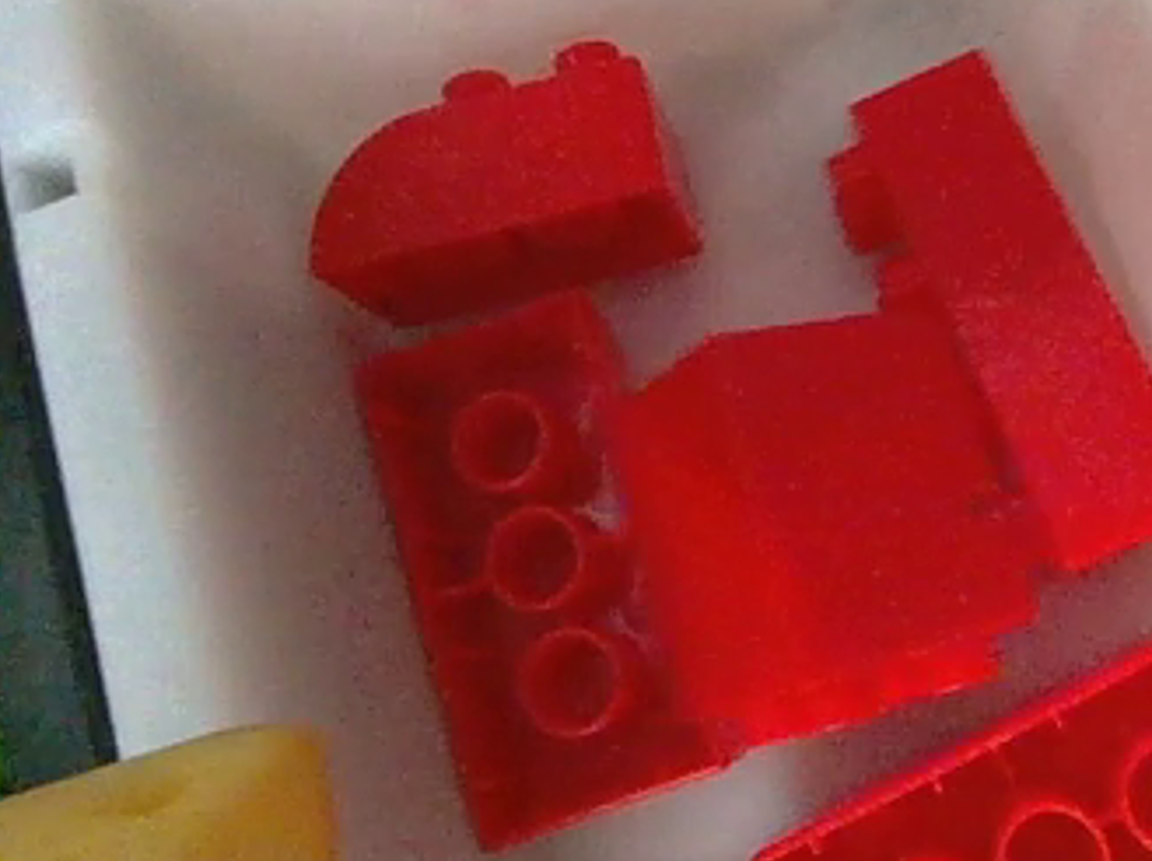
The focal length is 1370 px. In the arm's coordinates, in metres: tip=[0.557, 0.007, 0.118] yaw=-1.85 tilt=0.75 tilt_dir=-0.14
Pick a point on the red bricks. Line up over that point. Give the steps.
Red bricks: at (796, 516)
Spot straight below the gripper: (873, 745)
Gap right in the image ≈ -0.006 m
Gap up in the image ≈ 0.027 m
Image right, in the arm's axes = (cos(yaw), sin(yaw)) = (cos(-1.85), sin(-1.85)) = (-0.276, -0.961)
Image up, in the arm's axes = (-sin(yaw), cos(yaw)) = (0.961, -0.276)
Move = gap right × image right + gap up × image up = -0.006 × (-0.276, -0.961) + 0.027 × (0.961, -0.276) = (0.028, -0.002) m
Target = tip + move = (0.557, 0.007) + (0.028, -0.002) = (0.585, 0.005) m
Length of the move = √(0.028² + (-0.002)²) = 0.028 m
Lined up before the move (within 0.02 m)? 0.028 ≥ 0.02, so no
